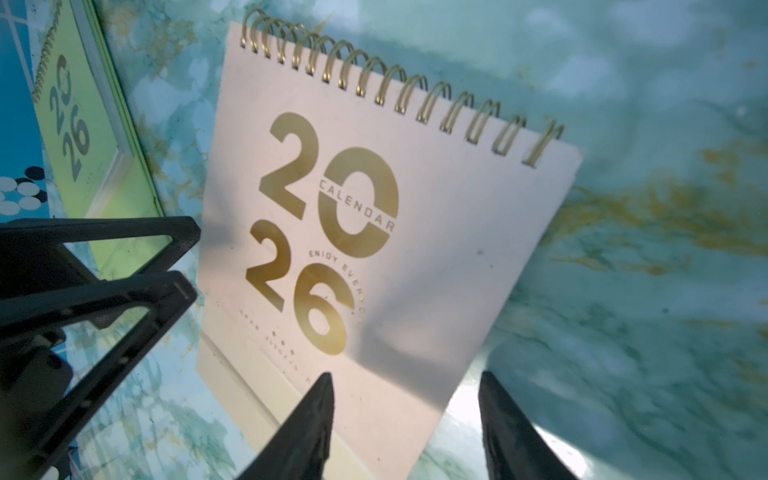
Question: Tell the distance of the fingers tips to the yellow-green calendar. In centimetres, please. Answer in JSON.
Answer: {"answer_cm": 27.0}

